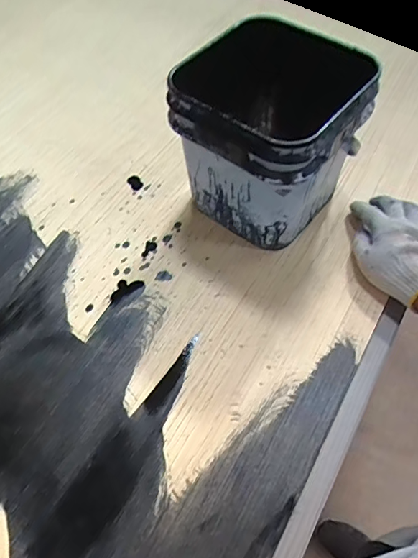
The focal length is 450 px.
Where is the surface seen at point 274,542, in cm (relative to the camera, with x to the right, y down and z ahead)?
(6.5, 26.0, 44.1)

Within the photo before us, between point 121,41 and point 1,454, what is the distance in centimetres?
80.1

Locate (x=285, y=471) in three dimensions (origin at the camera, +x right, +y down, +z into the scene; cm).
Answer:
(8.2, 20.5, 47.6)

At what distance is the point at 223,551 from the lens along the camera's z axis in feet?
1.442

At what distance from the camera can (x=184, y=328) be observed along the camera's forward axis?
0.570 m

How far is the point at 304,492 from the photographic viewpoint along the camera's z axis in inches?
18.44

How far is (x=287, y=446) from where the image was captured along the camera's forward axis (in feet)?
1.607

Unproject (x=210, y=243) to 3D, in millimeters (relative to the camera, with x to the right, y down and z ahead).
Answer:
(3, -51, 634)

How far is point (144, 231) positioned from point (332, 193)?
283 millimetres

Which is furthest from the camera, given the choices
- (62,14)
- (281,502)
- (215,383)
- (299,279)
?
(62,14)

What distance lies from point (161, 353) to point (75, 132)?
443 millimetres

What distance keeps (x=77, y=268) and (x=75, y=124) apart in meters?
0.307

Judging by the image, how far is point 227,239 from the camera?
63.0 centimetres

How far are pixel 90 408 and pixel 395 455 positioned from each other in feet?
3.780

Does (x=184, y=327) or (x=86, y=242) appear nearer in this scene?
(x=184, y=327)

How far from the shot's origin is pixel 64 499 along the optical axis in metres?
0.469

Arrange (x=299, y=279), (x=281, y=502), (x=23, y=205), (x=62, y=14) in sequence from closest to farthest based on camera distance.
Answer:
(x=281, y=502) → (x=299, y=279) → (x=23, y=205) → (x=62, y=14)

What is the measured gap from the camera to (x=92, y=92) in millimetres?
831

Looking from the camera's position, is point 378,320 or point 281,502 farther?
point 378,320

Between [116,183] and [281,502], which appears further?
[116,183]

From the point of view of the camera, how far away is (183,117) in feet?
1.712

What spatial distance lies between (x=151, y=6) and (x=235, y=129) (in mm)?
624

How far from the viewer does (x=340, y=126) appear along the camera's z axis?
0.495 m
